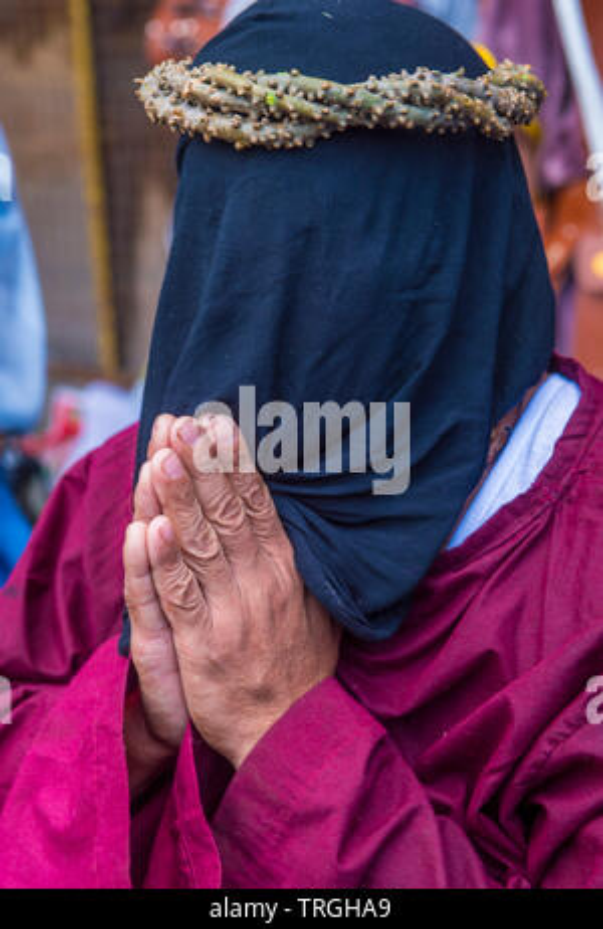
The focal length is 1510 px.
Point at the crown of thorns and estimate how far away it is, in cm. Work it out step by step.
Position in the image: (334, 105)
Opposite edges: (145, 105), (543, 97)
Size in the image = sqrt((543 - 145)**2 + (105 - 97)**2) = 398 px
Real size ~ 23.0 cm
Depth = focal length * real size / size in the image = 1510 * 23.0 / 398 = 87.3 cm
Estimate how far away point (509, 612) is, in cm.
89.5
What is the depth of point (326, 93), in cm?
85.9
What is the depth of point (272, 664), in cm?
89.3
